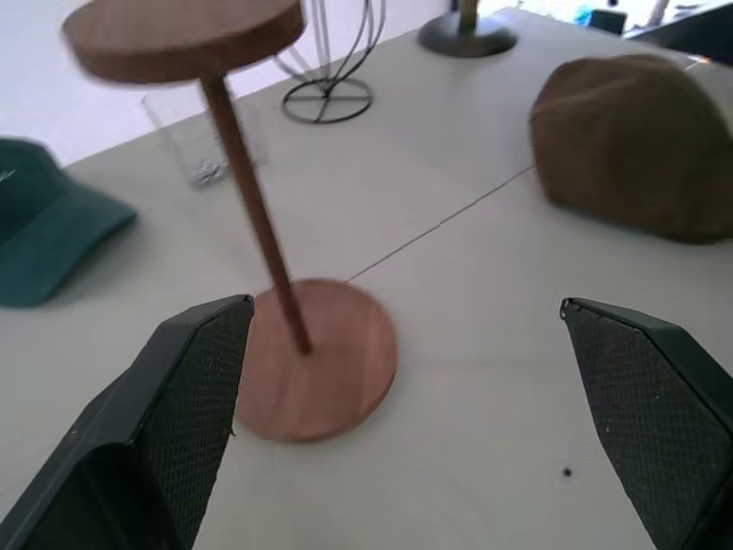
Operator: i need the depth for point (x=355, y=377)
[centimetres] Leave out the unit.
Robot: 30.9
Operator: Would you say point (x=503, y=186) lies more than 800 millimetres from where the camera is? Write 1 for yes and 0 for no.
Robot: 0
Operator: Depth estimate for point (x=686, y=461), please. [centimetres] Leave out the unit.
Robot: 6.5
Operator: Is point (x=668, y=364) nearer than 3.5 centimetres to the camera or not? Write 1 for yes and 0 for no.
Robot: 0
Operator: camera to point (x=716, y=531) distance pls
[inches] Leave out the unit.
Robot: 2.4
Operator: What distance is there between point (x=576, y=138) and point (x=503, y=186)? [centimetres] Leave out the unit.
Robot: 7.9
